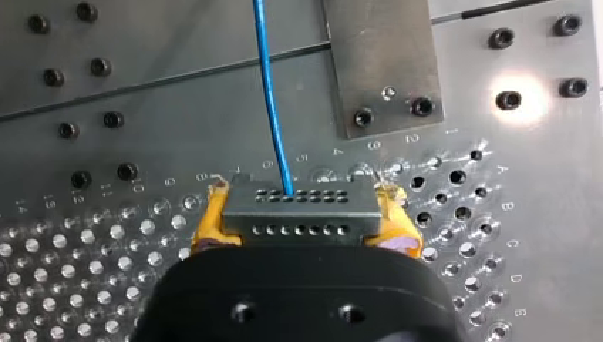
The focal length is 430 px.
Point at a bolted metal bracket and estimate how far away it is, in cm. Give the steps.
Position in the image: (380, 64)
Edge pixels: (333, 70), (435, 58)
Size in pixels = √((435 - 333)² + (70 - 58)²) = 103 px
Real size ≈ 5.2 cm
Distance from the camera = focal length × real size / size in pixels = 430 × 5.2 / 103 = 21.7 cm
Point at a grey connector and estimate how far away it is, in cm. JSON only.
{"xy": [299, 210], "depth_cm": 11.3}
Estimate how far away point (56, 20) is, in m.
0.250
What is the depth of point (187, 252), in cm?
26.1
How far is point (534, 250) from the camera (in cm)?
24.7
